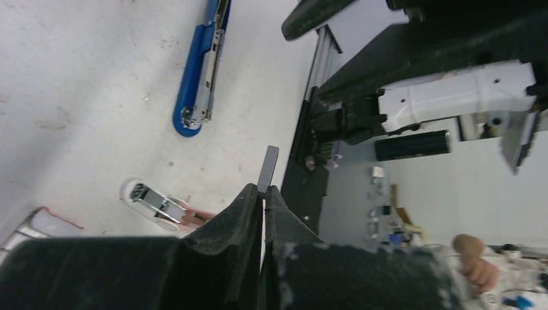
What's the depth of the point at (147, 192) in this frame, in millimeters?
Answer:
approx. 266 mm
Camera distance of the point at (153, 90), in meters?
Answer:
approx. 0.303 m
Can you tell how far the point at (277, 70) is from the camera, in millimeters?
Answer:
approx. 506 mm
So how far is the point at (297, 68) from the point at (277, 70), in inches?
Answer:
approx. 3.0 in
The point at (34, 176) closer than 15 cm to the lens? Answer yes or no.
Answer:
no
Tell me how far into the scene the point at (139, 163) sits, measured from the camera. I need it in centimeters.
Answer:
approx. 28.0 cm
